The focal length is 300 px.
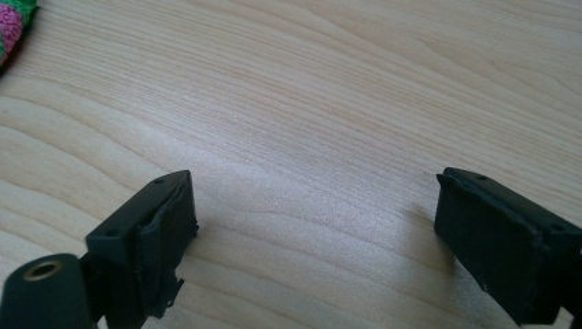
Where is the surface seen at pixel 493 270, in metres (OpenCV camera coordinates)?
(0.047, 0.025, 0.069)

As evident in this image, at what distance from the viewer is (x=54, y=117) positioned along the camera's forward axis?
0.124 meters

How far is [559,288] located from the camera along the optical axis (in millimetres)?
58

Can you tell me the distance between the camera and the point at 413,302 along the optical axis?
3.60 inches

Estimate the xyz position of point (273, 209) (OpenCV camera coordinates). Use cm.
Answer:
(-0.6, 1.6, 10.6)

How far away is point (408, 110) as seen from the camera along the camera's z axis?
0.413 ft

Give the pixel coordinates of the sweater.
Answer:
(13, 26)

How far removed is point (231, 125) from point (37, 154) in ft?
0.249

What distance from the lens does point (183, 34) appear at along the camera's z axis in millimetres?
149

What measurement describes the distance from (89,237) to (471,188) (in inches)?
3.38

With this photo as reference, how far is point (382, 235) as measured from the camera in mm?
101

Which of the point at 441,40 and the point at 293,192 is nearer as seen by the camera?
the point at 293,192

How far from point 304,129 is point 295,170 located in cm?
1.9

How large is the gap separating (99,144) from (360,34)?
128mm

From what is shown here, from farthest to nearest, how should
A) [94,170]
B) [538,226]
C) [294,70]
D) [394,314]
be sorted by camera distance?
[294,70], [94,170], [394,314], [538,226]

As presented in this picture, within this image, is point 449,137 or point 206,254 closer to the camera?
point 206,254

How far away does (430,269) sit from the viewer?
0.096 metres

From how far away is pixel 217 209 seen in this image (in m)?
0.106
